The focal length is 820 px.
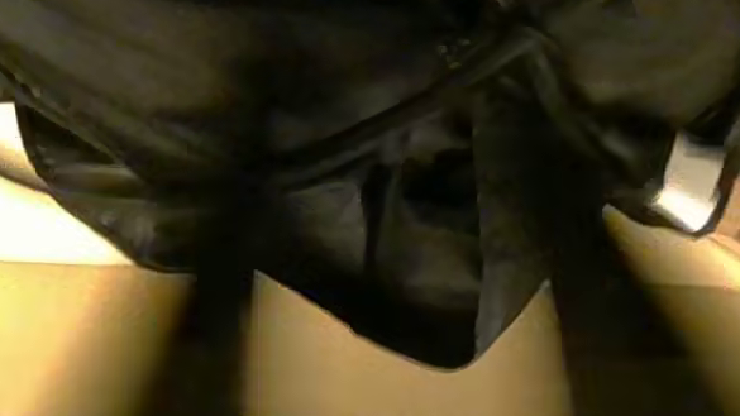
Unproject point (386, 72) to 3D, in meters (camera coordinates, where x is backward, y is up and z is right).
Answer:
(-0.124, 0.021, 0.002)

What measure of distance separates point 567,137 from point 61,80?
80 mm

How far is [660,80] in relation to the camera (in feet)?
0.414

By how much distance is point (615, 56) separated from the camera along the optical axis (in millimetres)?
121

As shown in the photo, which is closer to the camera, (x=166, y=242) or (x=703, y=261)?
(x=166, y=242)

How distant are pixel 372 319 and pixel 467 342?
1.7cm

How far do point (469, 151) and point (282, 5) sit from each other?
41mm

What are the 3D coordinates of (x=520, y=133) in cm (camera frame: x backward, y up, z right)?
(-13.3, 1.2, 2.4)

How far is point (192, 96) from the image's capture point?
0.121m

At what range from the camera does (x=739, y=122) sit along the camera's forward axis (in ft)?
0.434

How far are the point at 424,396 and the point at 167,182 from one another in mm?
90

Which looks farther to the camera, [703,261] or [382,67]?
[703,261]

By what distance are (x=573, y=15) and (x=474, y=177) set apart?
32 mm

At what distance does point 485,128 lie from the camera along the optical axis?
0.432 feet

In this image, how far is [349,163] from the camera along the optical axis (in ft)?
0.440

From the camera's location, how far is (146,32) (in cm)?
11.2

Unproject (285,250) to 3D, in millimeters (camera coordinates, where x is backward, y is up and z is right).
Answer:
(-145, -7, -15)

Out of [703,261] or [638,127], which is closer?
[638,127]

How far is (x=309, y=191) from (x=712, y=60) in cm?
6.7

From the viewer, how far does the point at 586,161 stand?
0.136 metres

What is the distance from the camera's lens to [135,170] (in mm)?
132
